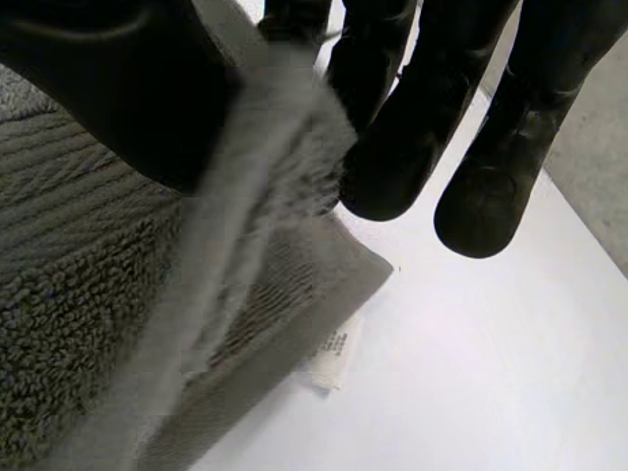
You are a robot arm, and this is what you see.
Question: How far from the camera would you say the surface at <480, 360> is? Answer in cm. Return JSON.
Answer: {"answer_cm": 30.9}

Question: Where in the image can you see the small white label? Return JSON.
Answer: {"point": [335, 351]}

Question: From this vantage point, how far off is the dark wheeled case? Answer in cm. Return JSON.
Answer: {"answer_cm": null}

